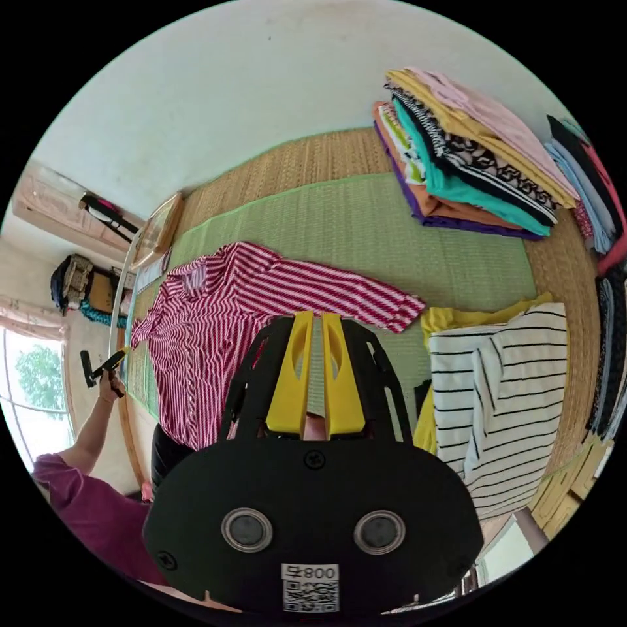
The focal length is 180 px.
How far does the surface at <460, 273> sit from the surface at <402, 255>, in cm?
Straight-line distance, the surface at <402, 255> to the surface at <460, 273>: 11 cm.
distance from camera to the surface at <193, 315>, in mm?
The z-distance from the camera to the surface at <193, 315> is 470 mm.
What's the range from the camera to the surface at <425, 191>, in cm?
The z-distance from the camera to the surface at <425, 191> is 23 cm.
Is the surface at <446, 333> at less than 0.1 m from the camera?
No
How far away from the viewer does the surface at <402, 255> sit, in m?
Along the camera's viewing axis, the surface at <402, 255> is 0.30 m out.
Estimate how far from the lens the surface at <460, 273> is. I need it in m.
Measured from the camera, the surface at <460, 273> is 0.26 m away.
